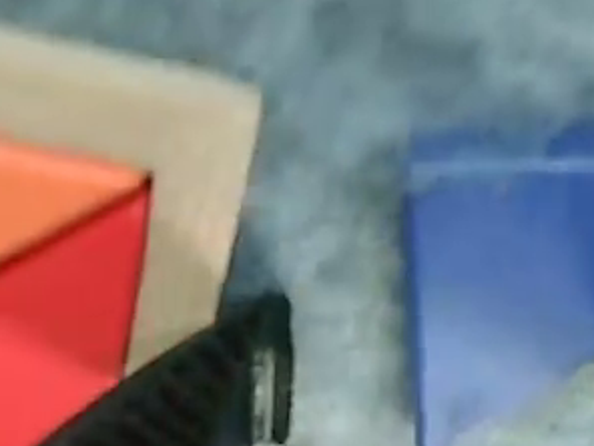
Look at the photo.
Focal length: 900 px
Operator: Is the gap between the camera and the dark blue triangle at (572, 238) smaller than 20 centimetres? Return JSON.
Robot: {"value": true}
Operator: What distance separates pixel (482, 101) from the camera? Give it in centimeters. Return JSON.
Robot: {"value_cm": 9.7}
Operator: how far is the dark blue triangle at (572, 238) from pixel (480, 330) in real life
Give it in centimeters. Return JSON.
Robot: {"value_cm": 1.7}
